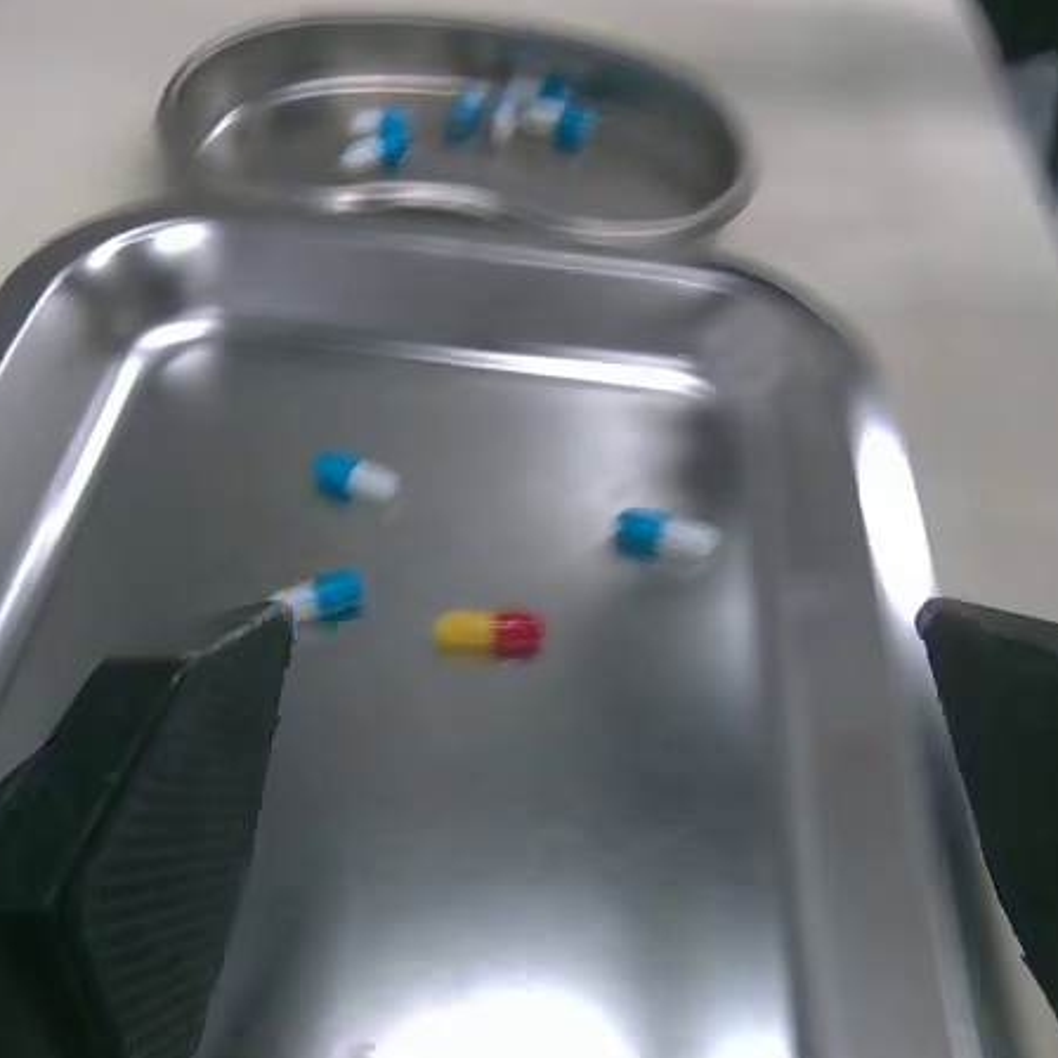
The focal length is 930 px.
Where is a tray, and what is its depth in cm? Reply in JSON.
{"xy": [256, 114], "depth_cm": 29.3}
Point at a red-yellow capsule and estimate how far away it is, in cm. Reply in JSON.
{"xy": [508, 634], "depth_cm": 19.5}
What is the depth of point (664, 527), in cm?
21.4
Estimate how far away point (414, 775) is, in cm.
17.8
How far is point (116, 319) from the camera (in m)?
0.233
